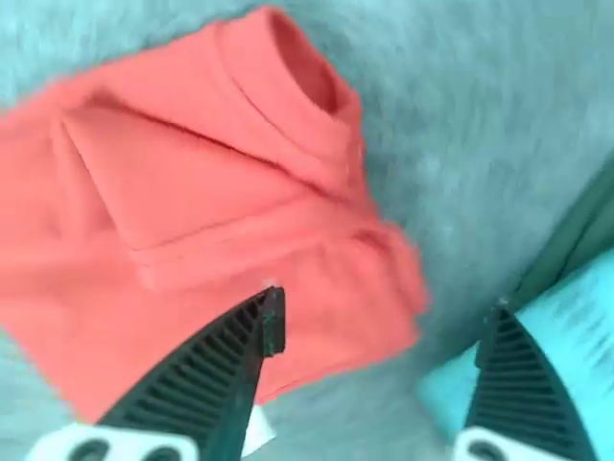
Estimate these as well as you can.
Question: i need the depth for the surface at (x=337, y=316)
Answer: The surface at (x=337, y=316) has a depth from the camera of 20.5 centimetres.

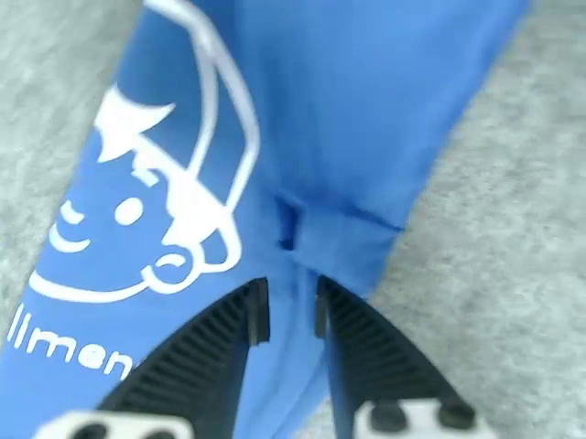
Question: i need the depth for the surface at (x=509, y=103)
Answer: The surface at (x=509, y=103) has a depth from the camera of 16.5 centimetres.

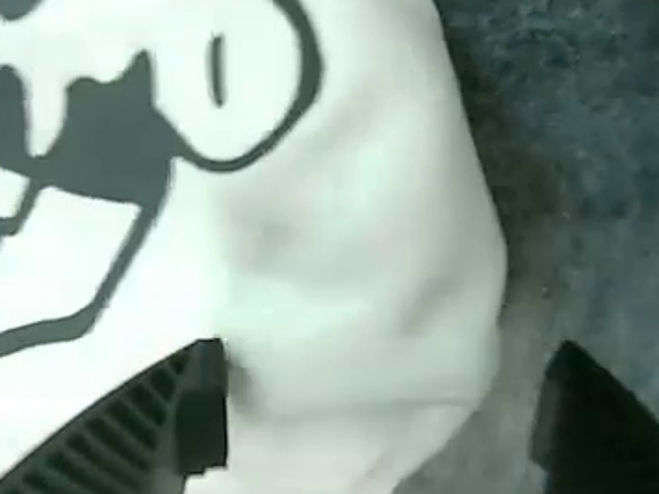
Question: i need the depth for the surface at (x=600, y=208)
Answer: The surface at (x=600, y=208) has a depth from the camera of 15.7 centimetres.

